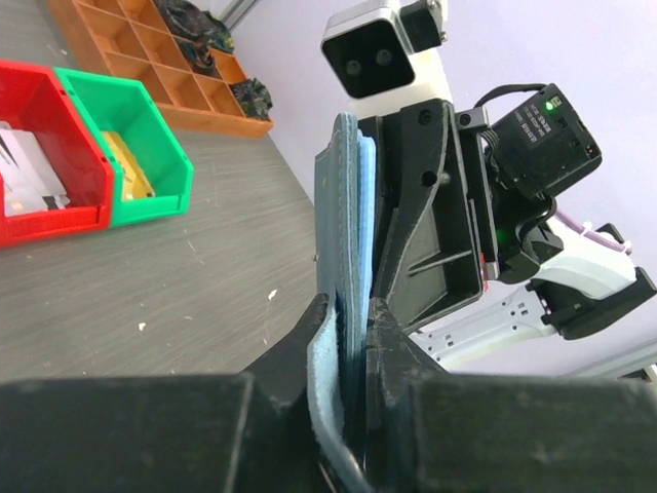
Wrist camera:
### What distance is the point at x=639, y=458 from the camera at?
That's 29 millimetres.

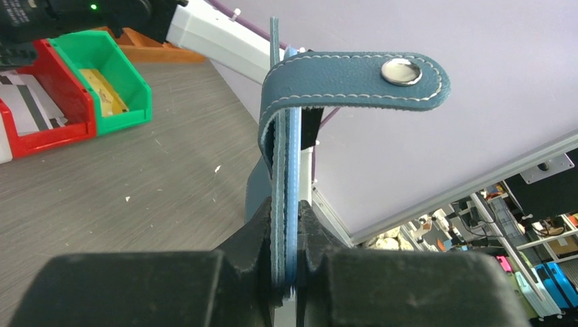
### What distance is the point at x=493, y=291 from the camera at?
That's 32 millimetres.

